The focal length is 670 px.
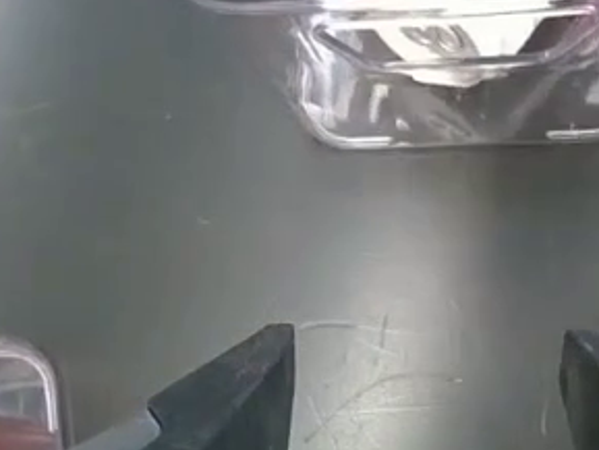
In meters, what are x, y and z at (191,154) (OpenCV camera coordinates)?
(-0.046, -0.031, 0.303)

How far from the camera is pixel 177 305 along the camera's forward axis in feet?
0.919

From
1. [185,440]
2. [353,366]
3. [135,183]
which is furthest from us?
[135,183]

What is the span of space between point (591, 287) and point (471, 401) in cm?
6.1

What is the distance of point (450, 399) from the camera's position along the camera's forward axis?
0.776 feet

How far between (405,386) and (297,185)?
0.312ft

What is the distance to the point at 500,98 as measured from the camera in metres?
0.268

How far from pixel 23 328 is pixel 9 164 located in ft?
0.266

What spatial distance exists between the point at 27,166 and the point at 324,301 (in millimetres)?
159

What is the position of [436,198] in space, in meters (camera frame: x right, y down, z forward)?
(0.055, -0.011, 0.265)

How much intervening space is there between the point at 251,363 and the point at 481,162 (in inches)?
7.79

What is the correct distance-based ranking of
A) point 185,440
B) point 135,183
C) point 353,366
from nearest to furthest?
point 185,440 → point 353,366 → point 135,183

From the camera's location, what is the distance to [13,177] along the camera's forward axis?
0.325 metres

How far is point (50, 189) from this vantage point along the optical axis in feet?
1.041

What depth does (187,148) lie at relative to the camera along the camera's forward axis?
30.5cm

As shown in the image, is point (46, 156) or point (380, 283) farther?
point (46, 156)

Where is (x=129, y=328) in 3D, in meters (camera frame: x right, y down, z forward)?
(-0.069, 0.043, 0.282)

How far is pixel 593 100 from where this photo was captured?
260 millimetres

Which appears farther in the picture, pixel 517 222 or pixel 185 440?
pixel 517 222

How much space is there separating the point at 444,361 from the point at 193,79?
172 millimetres

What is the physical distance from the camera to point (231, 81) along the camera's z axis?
0.312 m

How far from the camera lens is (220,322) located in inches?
10.71

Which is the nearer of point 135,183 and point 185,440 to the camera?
point 185,440
